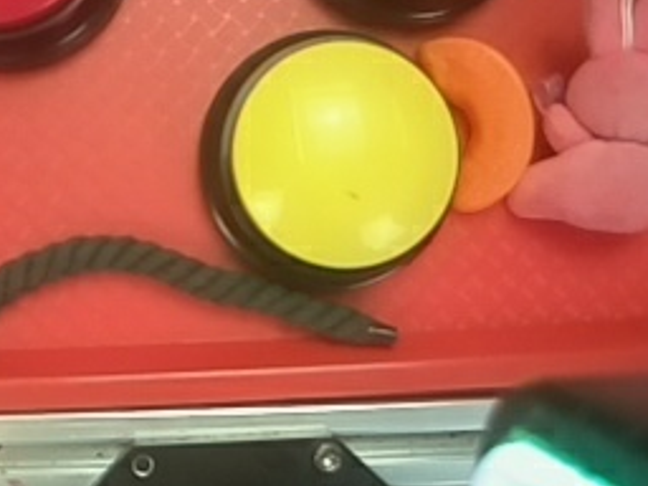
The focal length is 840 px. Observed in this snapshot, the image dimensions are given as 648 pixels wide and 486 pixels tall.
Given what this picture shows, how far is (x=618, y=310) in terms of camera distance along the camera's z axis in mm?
314

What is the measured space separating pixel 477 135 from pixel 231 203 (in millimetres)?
87

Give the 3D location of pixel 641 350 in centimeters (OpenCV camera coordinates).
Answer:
(10.8, 3.7, 30.4)

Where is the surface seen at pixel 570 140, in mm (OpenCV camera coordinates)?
(81, -34, 288)

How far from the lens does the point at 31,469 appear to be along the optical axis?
0.899ft

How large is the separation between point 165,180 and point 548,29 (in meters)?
0.15

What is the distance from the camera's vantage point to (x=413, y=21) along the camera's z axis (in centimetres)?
29.3

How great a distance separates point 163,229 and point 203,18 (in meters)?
0.07

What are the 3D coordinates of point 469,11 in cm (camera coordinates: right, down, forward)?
(5.2, -8.1, 30.3)

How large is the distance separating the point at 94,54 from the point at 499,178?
0.14 m

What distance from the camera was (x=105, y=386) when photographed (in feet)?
0.88

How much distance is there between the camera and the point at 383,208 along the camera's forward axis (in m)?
0.26

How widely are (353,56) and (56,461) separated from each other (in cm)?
16.6

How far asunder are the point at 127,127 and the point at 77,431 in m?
0.11

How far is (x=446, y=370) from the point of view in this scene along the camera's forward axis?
0.29m

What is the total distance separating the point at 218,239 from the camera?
28.6 centimetres

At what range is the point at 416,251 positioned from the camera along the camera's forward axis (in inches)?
10.92

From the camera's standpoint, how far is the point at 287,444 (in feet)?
0.92
